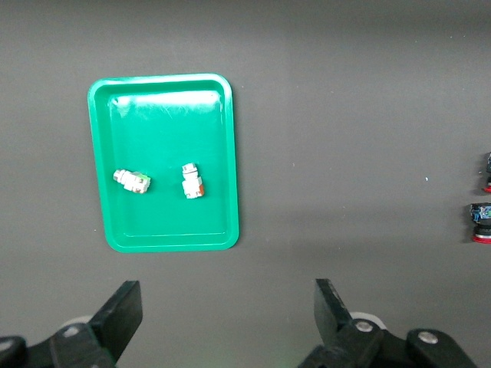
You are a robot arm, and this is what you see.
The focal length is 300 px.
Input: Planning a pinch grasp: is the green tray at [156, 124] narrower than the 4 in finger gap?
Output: No
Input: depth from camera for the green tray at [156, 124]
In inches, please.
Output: About 22.6 in
